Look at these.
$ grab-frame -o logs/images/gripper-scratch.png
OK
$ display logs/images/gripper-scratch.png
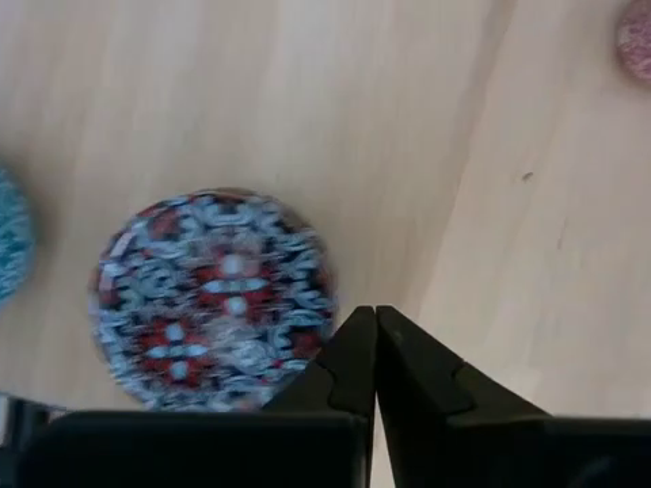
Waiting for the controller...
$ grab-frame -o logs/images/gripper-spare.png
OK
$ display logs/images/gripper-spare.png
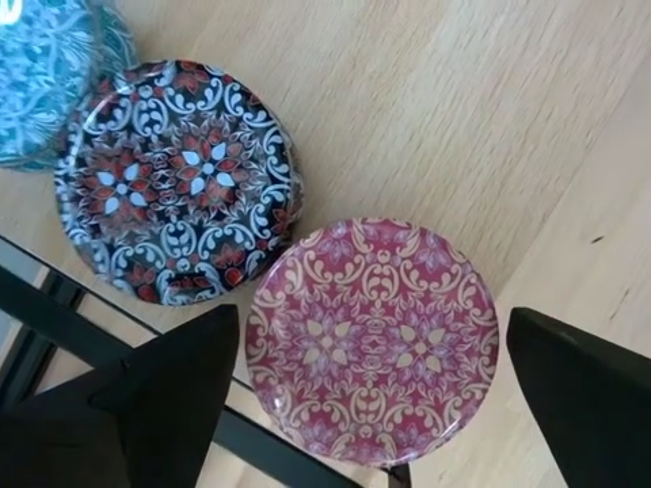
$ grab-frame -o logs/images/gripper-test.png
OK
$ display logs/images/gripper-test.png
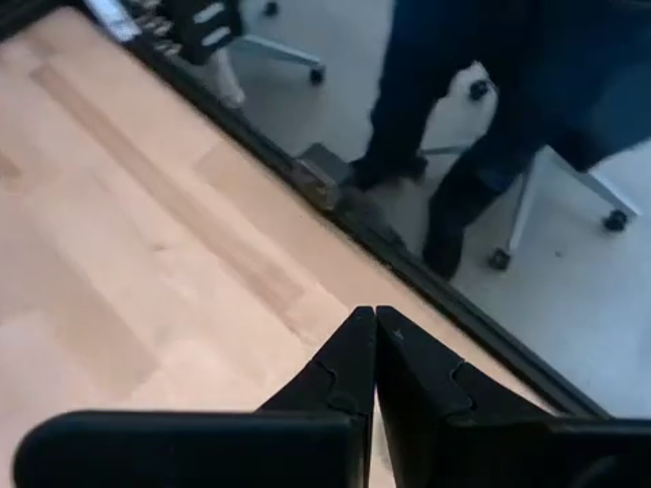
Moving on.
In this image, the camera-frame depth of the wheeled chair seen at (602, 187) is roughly one hundred thirty-two centimetres.
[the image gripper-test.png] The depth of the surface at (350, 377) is seven centimetres.
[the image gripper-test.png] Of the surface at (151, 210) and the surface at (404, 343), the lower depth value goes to the surface at (404, 343).
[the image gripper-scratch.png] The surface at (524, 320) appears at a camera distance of thirty centimetres.
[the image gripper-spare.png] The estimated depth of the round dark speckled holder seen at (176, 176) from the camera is eleven centimetres.
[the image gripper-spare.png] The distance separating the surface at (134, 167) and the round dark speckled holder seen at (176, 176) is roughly one centimetre.
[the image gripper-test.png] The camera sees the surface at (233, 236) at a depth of forty-two centimetres.
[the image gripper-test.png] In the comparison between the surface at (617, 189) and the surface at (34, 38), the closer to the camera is the surface at (34, 38).
